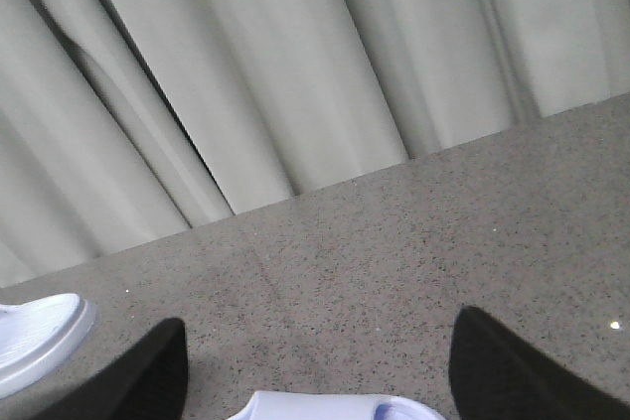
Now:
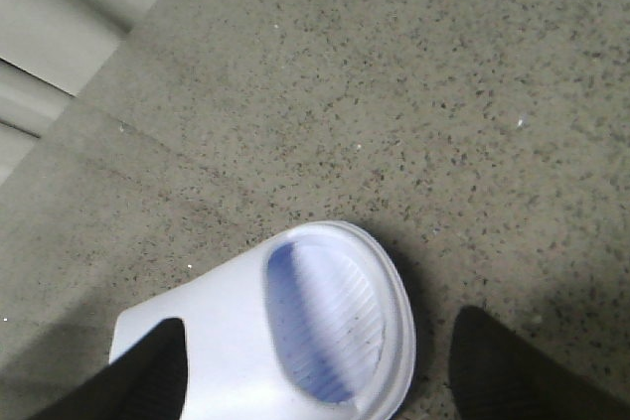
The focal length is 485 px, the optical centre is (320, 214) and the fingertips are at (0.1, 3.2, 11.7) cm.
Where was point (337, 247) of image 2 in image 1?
out of view
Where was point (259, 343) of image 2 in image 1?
out of view
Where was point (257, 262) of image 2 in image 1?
[369, 407]
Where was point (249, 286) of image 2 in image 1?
[360, 419]
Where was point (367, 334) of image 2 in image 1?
out of view
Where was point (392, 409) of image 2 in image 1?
out of view
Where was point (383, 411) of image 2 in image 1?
out of view
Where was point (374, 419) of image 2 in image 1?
out of view
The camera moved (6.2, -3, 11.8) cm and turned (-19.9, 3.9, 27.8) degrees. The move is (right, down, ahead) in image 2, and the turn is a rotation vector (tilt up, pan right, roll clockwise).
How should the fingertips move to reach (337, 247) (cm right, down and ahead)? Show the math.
Same point in image 1: out of view, so can't triangulate
Depth by eye ≈ 20.0 cm
Right of the camera = (x − centre x) × depth ÷ focal length = (337 − 320) × 20.0 ÷ 485 = 0.7 cm
Down from the camera = (y − centre y) × depth ÷ focal length = (247 − 214) × 20.0 ÷ 485 = 1.4 cm
From the fingertips = (right, down, depth) − fingertips = (0.7, 1.4, 20.0) − (0.1, 3.2, 11.7) = (0.6, -1.8, 8.3) cm
Between the fingers? no
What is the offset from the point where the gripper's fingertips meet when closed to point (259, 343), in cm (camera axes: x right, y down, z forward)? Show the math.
Same point in image 1: out of view, so can't triangulate
Depth by eye ≈ 18.2 cm
Right of the camera = (x − centre x) × depth ÷ focal length = (259 − 320) × 18.2 ÷ 485 = -2.3 cm
Down from the camera = (y − centre y) × depth ÷ focal length = (343 − 214) × 18.2 ÷ 485 = 4.8 cm
From the fingertips = (right, down, depth) − fingertips = (-2.3, 4.8, 18.2) − (0.1, 3.2, 11.7) = (-2.4, 1.6, 6.5) cm
Between the fingers? no
